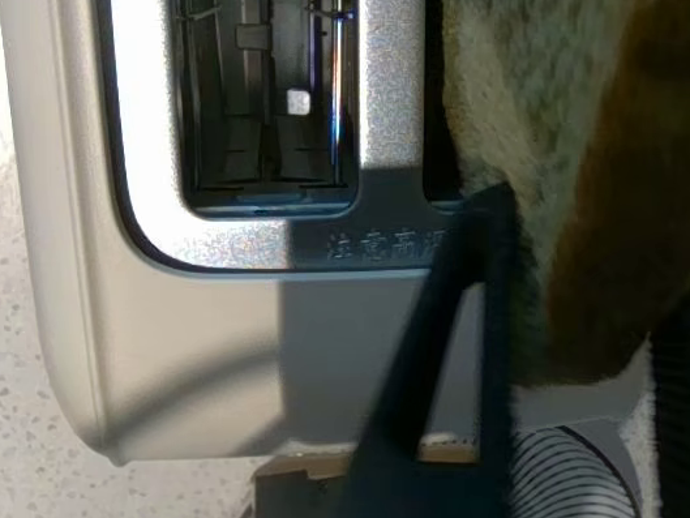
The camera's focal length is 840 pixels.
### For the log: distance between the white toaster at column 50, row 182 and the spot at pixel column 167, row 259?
0.9 in

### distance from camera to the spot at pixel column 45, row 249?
6.1 in

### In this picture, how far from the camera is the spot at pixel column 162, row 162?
5.9 in

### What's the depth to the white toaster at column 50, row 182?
5.9 in

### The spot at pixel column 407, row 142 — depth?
6.1 in

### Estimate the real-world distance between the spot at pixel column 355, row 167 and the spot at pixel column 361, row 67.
0.7 in

